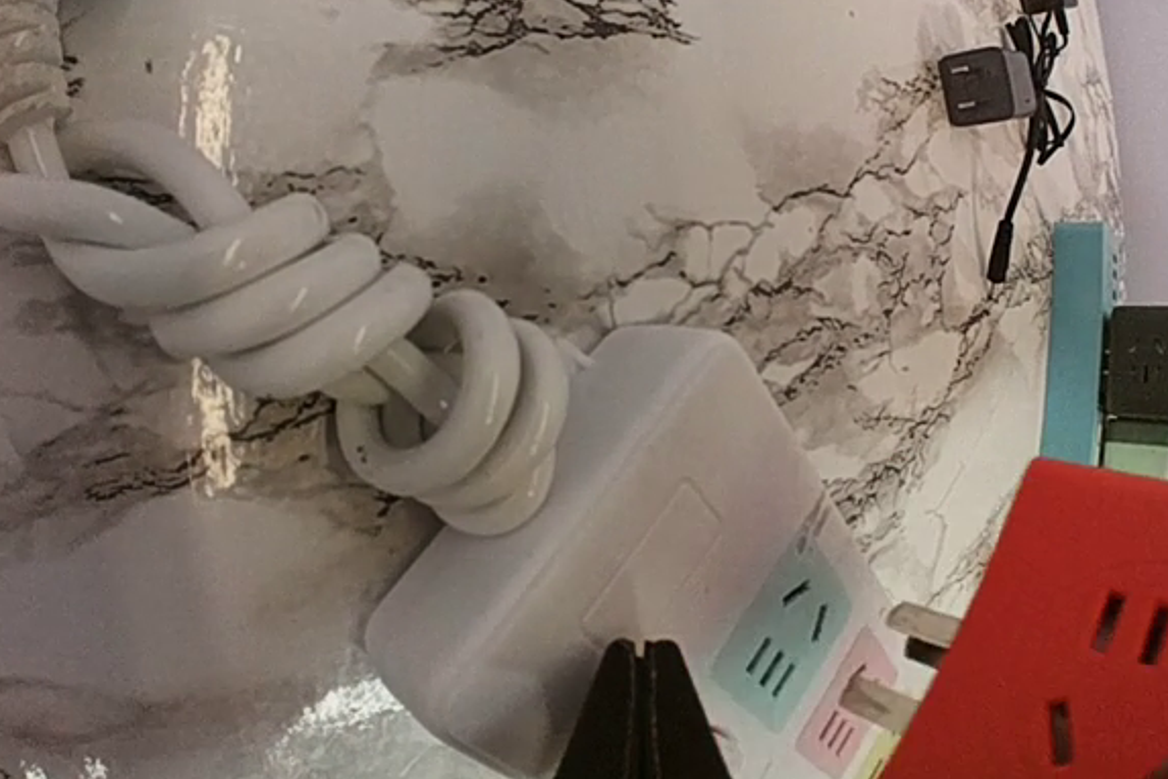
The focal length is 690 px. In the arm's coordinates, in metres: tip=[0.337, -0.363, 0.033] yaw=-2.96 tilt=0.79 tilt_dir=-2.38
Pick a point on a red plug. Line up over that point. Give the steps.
Red plug: pixel (1105, 663)
Going straight down, the gripper lands at: (643, 669)
Gap right in the picture: about 0.017 m
Gap up in the picture: about 0.014 m
Picture right, in the arm's axes = (cos(yaw), sin(yaw)) = (cos(-2.96), sin(-2.96)) = (-0.984, -0.181)
Picture up, in the arm's axes = (-sin(yaw), cos(yaw)) = (0.181, -0.984)
Move = gap right * picture right + gap up * picture up = 0.017 * (-0.984, -0.181) + 0.014 * (0.181, -0.984) = (-0.014, -0.017) m
Target = tip + move = (0.337, -0.363) + (-0.014, -0.017) = (0.323, -0.380) m
Length of the move = sqrt((-0.014)^2 + (-0.017)^2) = 0.022 m
Already lined up (within 0.02 m)? 0.022 >= 0.02, so no
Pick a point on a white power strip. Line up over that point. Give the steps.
White power strip: pixel (689, 527)
Going straight down, the gripper lands at: (643, 669)
Gap right in the picture: about 0.014 m
Gap up in the picture: about 0.019 m
Picture right, in the arm's axes = (cos(yaw), sin(yaw)) = (cos(-2.96), sin(-2.96)) = (-0.984, -0.181)
Picture up, in the arm's axes = (-sin(yaw), cos(yaw)) = (0.181, -0.984)
Move = gap right * picture right + gap up * picture up = 0.014 * (-0.984, -0.181) + 0.019 * (0.181, -0.984) = (-0.010, -0.021) m
Target = tip + move = (0.337, -0.363) + (-0.010, -0.021) = (0.327, -0.384) m
Length of the move = sqrt((-0.010)^2 + (-0.021)^2) = 0.023 m
Already lined up (within 0.02 m)? 0.023 >= 0.02, so no
